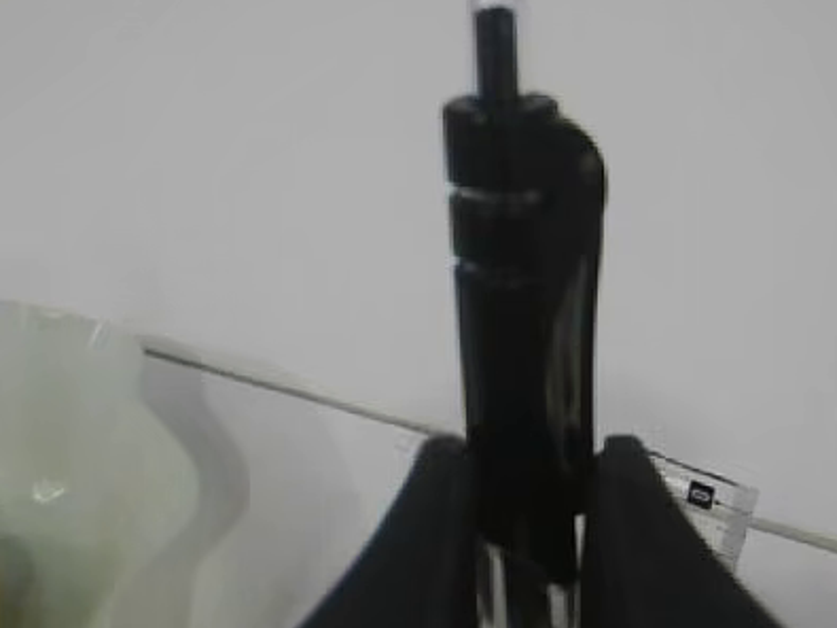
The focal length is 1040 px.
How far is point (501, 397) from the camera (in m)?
0.11
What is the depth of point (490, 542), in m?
0.11
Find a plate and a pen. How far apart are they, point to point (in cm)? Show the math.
Plate: pixel (54, 416), depth ≈ 37.7 cm
Pen: pixel (522, 268), depth ≈ 10.1 cm
Difference across the image ≈ 18.1 cm
Depth difference = 37.7 - 10.1 = 27.6 cm
Total distance = √(difference across the image² + depth difference²) = √(18.1² + 27.6²) = 33.0 cm
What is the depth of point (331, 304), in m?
0.44
